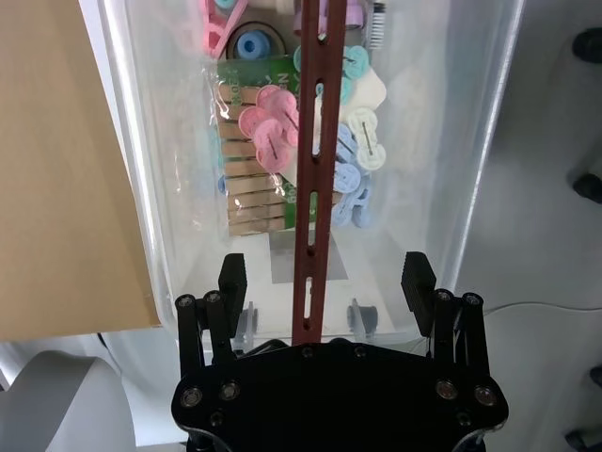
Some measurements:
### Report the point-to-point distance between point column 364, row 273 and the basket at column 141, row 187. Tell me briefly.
Estimated: 188 millimetres.

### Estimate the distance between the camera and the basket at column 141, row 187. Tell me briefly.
Somewhere near 193 millimetres.

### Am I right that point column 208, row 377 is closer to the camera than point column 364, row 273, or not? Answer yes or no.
yes

